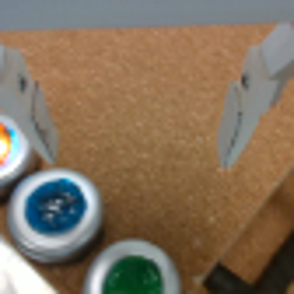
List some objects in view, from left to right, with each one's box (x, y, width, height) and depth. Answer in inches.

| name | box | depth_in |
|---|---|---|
| silver jar with blue lid | [0, 116, 38, 84] | 11.3 |
| silver jar with blue lid | [7, 168, 95, 94] | 10.2 |
| silver jar with blue lid | [84, 238, 98, 56] | 9.9 |
| black plastic part | [203, 266, 53, 28] | 13.8 |

